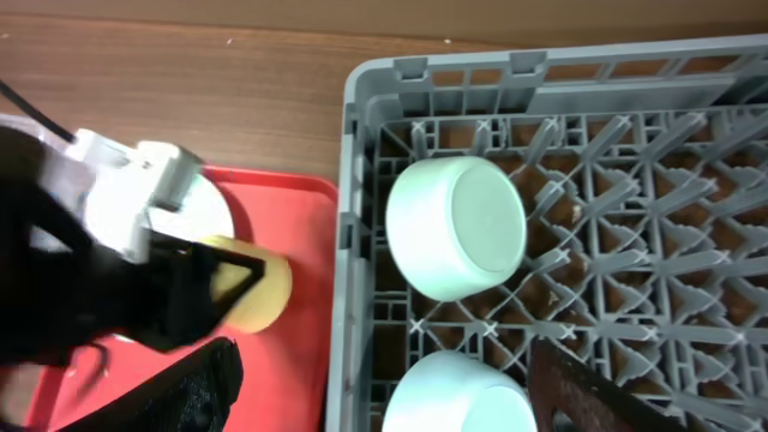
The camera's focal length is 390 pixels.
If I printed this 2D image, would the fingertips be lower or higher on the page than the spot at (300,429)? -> In the 2D image, the fingertips appear higher than the spot at (300,429).
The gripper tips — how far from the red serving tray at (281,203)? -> Something like 34.5 centimeters.
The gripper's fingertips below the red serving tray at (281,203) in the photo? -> Yes.
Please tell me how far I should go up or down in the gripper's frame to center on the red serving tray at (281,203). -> It's 9.2 centimeters down.
